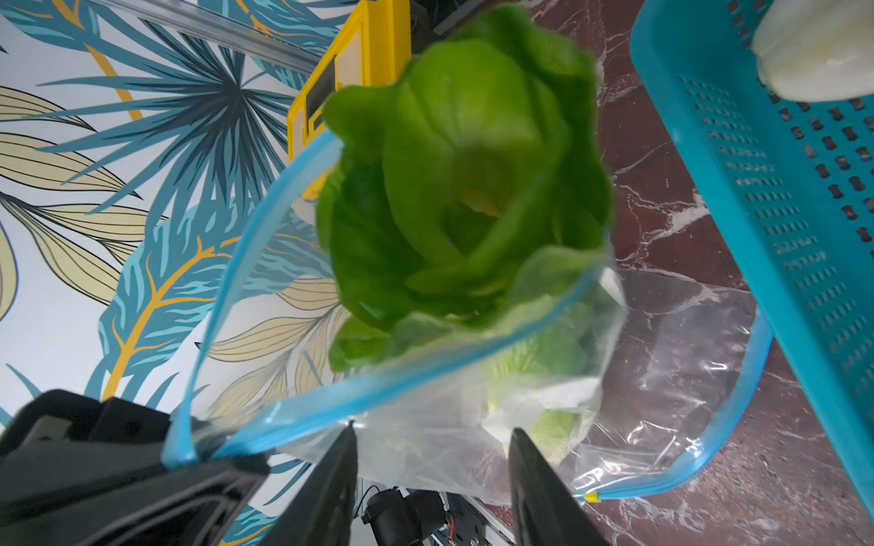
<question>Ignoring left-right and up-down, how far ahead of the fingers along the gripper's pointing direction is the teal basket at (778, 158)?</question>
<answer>0.177 m.</answer>
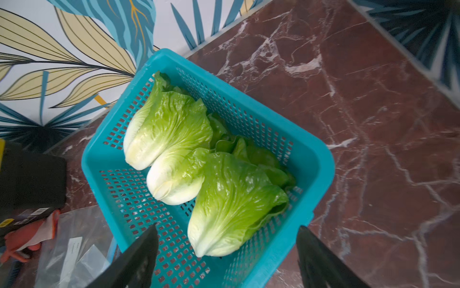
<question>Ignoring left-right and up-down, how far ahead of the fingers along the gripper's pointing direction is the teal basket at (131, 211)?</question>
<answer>0.135 m.</answer>
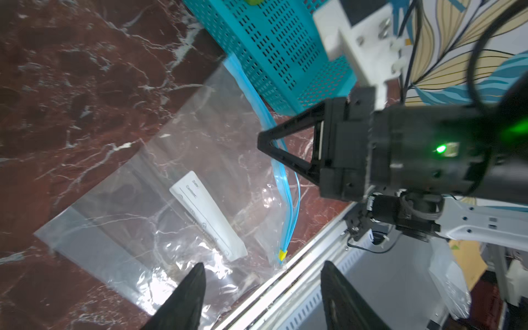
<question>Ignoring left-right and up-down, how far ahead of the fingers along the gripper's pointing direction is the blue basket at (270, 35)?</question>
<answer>0.358 m.</answer>
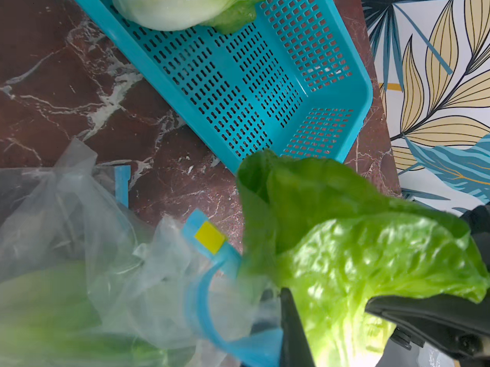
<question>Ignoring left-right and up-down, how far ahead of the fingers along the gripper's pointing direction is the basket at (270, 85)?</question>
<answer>0.356 m.</answer>
